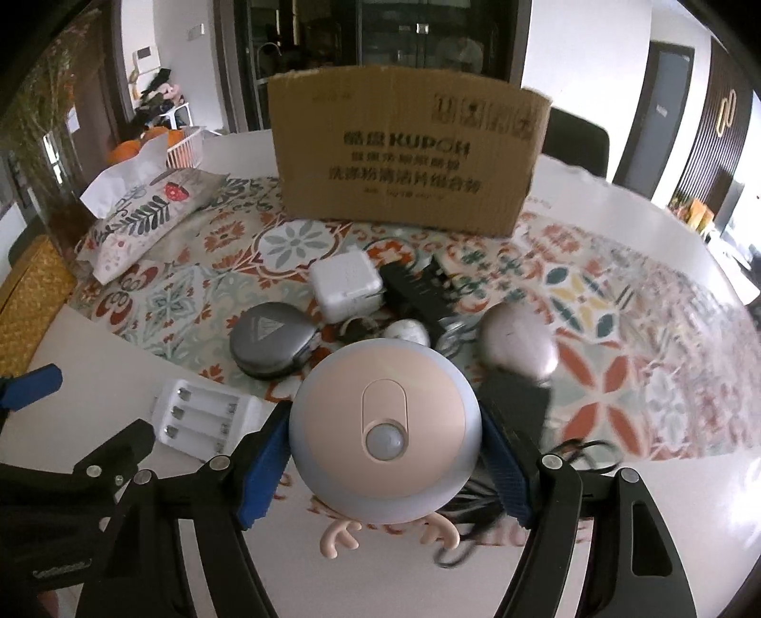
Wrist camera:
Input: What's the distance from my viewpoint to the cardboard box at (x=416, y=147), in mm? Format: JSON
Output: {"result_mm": 208}
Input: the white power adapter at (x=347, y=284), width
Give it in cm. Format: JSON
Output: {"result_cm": 4.5}
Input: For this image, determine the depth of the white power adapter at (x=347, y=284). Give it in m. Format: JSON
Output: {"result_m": 0.190}
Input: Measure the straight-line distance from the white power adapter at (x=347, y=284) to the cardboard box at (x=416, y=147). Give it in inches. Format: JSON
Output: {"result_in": 5.2}
